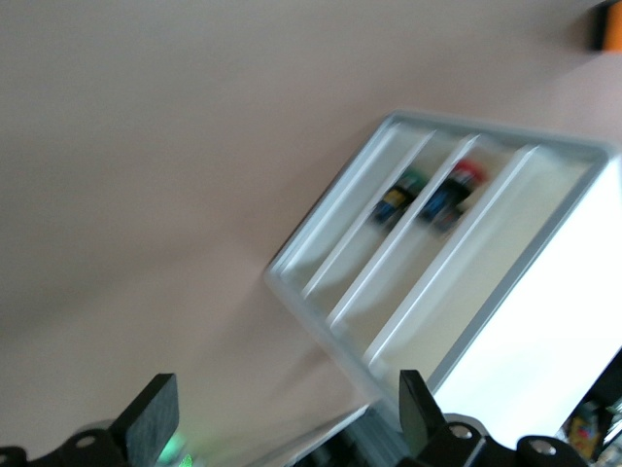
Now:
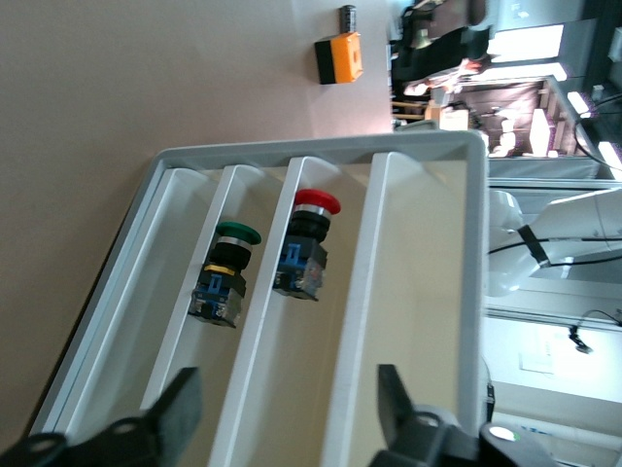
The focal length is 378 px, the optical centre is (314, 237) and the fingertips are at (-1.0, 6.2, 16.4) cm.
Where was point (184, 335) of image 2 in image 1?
[362, 230]
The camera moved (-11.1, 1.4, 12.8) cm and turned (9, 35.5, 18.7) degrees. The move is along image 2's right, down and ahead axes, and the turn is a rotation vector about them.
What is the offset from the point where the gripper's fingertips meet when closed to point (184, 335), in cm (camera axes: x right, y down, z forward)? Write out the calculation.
In image 1: (362, 230)
Lens distortion: small
With the camera's turn undone = (362, 230) rotated by (-9, -35.5, -18.7) degrees = (120, 319)
Disparity in x = 120 − 184 = -64 px
Pixels from centre = 120 − 314 = -194 px
Depth = (focal length × move right − pixels from centre × move ahead) ÷ disparity = (378 × (-11.1) − (-194) × 12.8) ÷ (-64) = (-4195.8 − (-2483.2)) ÷ (-64) = -1712.6 ÷ (-64) = 26.8 cm
Right of the camera = (x − centre x) × depth ÷ focal length = (184 − 314) × 26.8 ÷ 378 = -9.2 cm
Down from the camera = (y − centre y) × depth ÷ focal length = (335 − 237) × 26.8 ÷ 378 = 6.9 cm
From the fingertips = (right, down, depth) − fingertips = (-9.2, 6.9, 26.8) − (-1.0, 6.2, 16.4) = (-8.2, 0.7, 10.4) cm
Between the fingers? no
